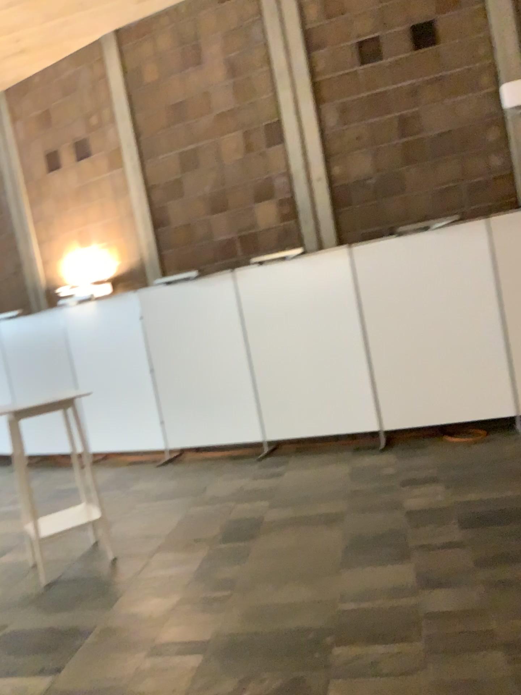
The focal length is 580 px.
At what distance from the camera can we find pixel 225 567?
11.7ft

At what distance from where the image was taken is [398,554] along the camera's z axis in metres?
3.32

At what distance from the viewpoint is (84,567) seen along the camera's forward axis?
3969mm

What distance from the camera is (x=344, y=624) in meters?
2.75

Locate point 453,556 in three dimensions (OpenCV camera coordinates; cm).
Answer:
(106, 118, 318)

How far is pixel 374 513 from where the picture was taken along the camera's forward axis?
13.1 ft

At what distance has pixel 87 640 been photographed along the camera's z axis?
9.90 ft

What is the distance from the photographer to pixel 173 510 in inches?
187

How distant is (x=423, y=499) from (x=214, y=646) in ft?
6.23

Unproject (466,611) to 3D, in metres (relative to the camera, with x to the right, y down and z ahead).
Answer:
(0.95, 1.24, 2.68)

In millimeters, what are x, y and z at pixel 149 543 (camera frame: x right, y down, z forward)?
(-780, 1440, 4141)

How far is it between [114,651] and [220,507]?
5.99 ft

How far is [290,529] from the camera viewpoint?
13.0 feet

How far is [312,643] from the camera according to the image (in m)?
2.66
